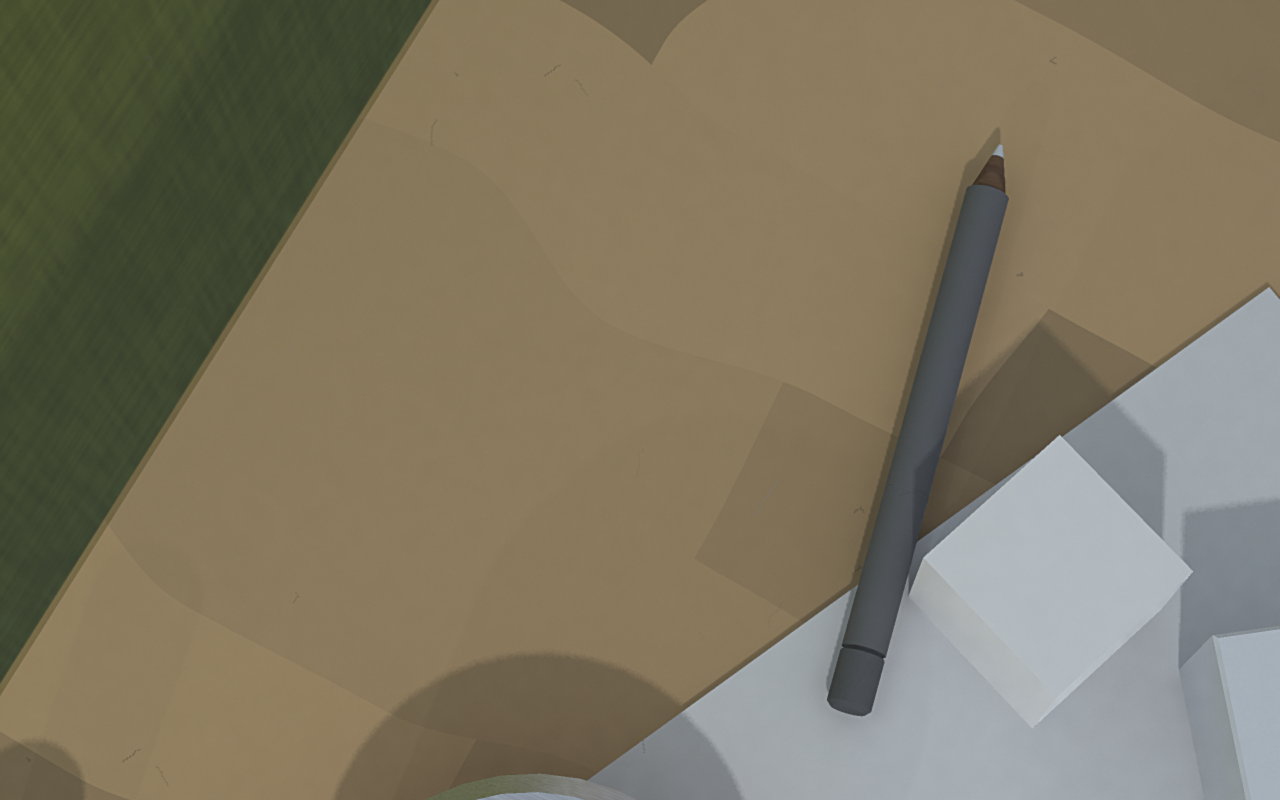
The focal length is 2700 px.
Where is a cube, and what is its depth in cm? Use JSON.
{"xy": [1046, 581], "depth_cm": 50.8}
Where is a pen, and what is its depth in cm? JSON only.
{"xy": [920, 443], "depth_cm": 54.3}
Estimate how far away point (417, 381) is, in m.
0.560
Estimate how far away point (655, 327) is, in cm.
56.2
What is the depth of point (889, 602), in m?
0.535
